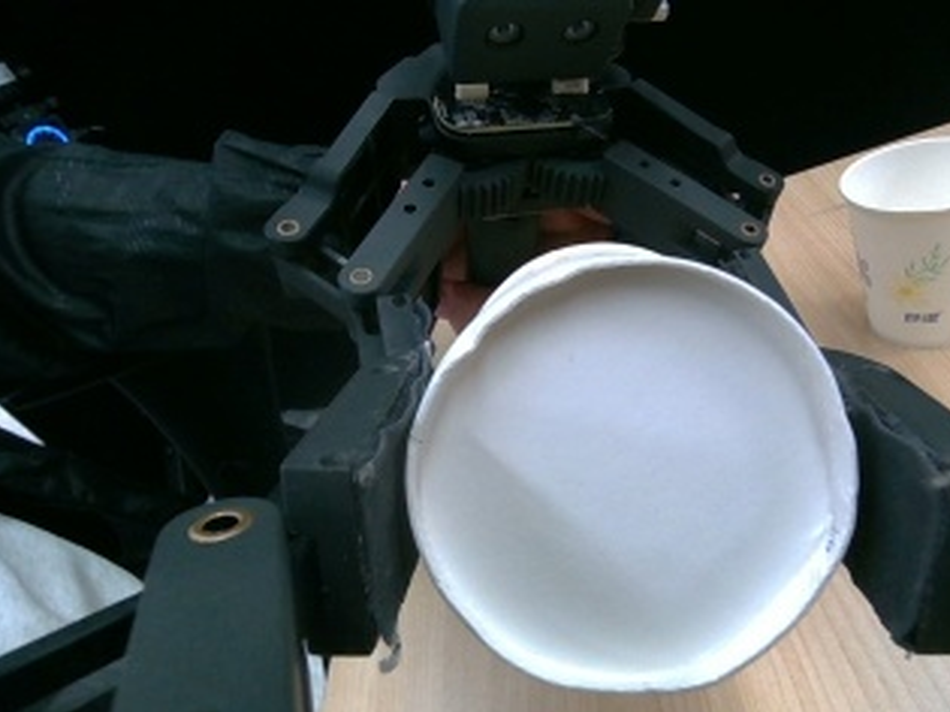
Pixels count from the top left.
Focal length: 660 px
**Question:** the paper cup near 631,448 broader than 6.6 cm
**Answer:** No.

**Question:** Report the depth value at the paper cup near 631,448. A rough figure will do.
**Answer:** ~0.08 m.

